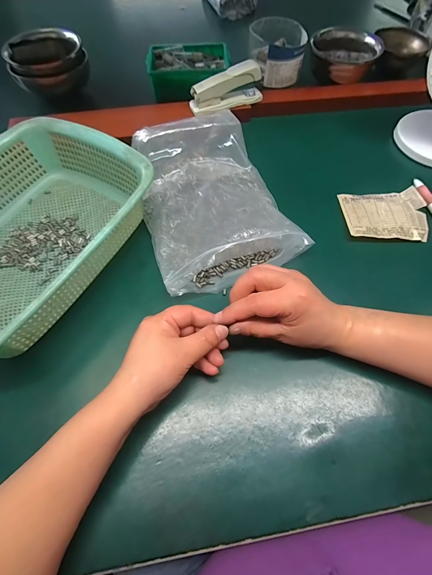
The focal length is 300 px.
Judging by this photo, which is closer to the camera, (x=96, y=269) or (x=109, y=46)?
(x=96, y=269)

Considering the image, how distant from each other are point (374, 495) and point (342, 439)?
4.7 centimetres

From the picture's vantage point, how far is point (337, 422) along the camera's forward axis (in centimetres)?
29.1

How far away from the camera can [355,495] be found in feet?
0.853

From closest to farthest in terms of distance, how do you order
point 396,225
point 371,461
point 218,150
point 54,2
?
point 371,461 → point 396,225 → point 218,150 → point 54,2

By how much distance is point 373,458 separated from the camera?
275 millimetres

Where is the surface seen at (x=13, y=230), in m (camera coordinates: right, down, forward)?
(-0.277, -0.078, 0.407)

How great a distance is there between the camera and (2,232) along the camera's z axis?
0.405 metres

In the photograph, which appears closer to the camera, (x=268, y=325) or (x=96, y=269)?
(x=268, y=325)

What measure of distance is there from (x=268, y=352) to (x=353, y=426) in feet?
0.349

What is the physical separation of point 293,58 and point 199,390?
557 millimetres

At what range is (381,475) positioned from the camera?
0.878ft

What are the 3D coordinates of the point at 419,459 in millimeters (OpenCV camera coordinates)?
(189, 160, 276)

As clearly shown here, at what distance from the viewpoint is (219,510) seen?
0.256m

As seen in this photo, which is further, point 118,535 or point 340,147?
point 340,147

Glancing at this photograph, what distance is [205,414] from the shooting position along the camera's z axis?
0.296m

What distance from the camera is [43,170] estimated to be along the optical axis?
43.6 cm

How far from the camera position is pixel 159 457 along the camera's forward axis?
276 mm

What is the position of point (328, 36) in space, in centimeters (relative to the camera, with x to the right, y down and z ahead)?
(21.0, -46.8, 55.5)

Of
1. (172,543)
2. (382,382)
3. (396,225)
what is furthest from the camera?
(396,225)

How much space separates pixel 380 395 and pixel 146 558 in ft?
0.841

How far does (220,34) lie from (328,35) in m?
0.337

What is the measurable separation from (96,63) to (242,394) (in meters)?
1.422
